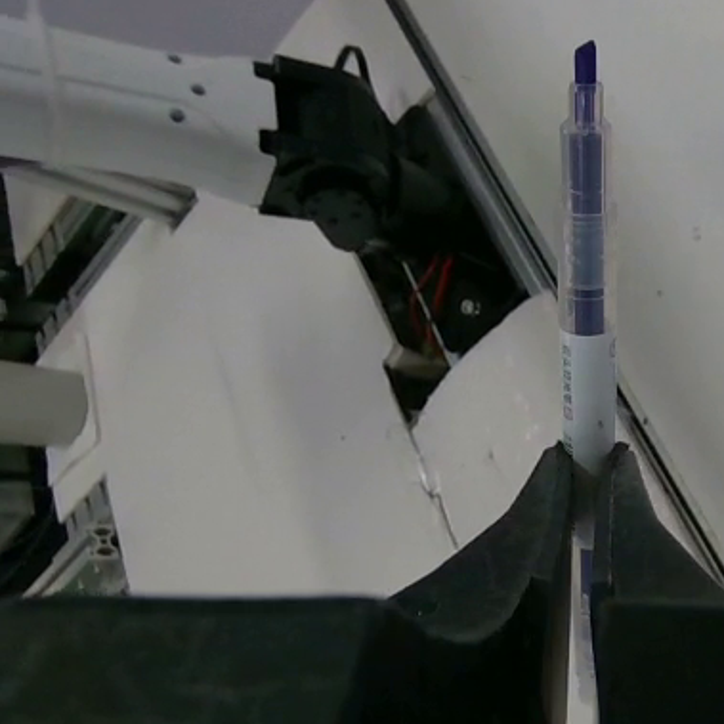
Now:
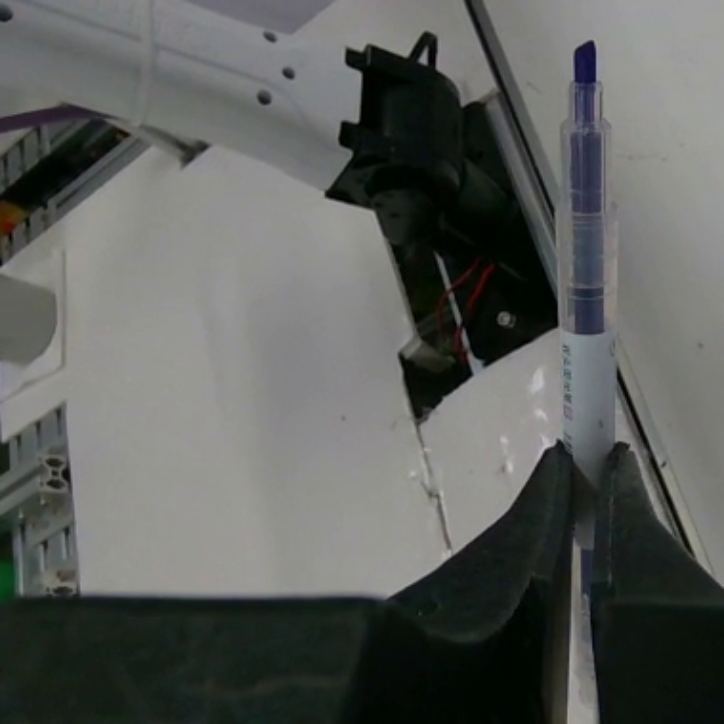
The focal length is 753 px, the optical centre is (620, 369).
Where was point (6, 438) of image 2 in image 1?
[62, 518]
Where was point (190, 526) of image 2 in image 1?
[225, 568]
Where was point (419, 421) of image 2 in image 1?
[410, 425]
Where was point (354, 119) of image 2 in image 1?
[272, 126]
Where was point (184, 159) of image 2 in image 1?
[173, 224]
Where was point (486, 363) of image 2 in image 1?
[460, 355]
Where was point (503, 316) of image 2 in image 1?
[466, 304]
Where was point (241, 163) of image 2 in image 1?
[215, 212]
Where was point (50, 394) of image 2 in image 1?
[92, 469]
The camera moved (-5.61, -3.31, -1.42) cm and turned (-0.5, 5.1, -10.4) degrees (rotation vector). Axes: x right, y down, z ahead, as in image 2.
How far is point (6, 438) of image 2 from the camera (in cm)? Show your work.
Match in image 1: (62, 518)
Lens distortion: too large to triangulate
Estimated depth ≈ 71.6 cm
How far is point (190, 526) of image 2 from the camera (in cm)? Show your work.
Match in image 1: (225, 568)
Lens distortion: small
With the camera's turn undone = (225, 568) rotated by (0.5, -5.1, 10.4) degrees = (105, 487)
Parallax in x = 105 - 190 = -85 px
Pixels from centre = 105 - 620 = -515 px
Depth = (focal length * move right - pixels from centre * move ahead) / parallax = (753 * (-5.61) - (-515) * (-1.42)) / (-85) = (-4224.33 - 731.3) / (-85) = -4955.63 / (-85) = 58.3 cm
